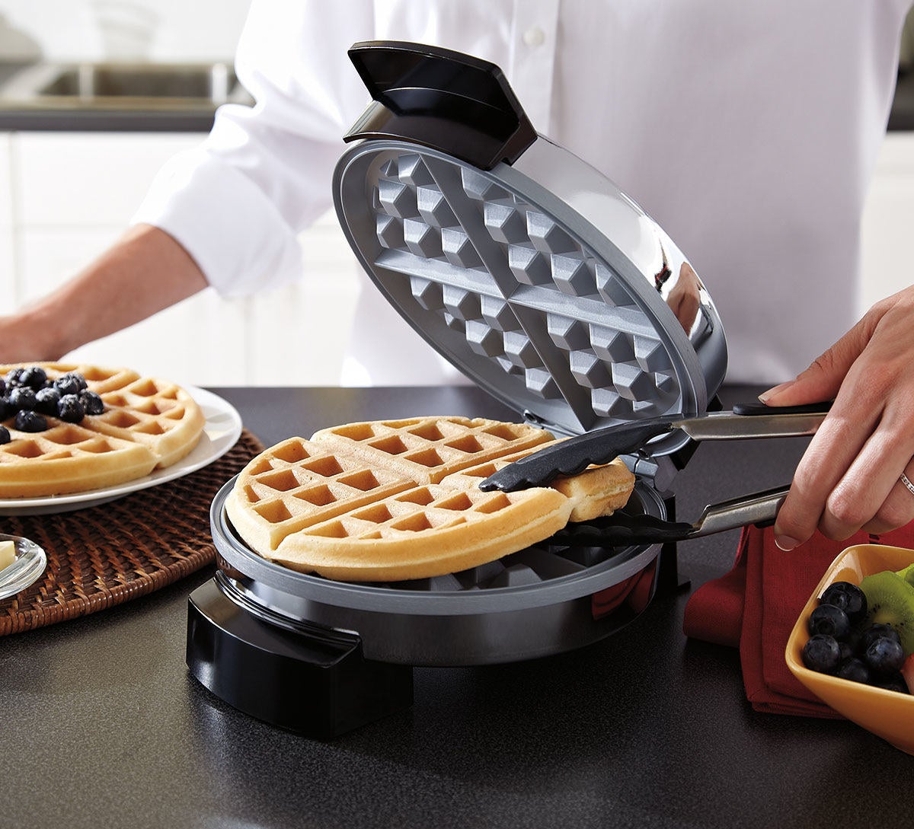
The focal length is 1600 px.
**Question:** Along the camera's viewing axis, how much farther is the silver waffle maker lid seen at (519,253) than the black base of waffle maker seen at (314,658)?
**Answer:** 4.3 inches.

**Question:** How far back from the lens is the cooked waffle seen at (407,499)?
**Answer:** 28.7 inches.

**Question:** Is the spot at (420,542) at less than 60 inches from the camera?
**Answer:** Yes.

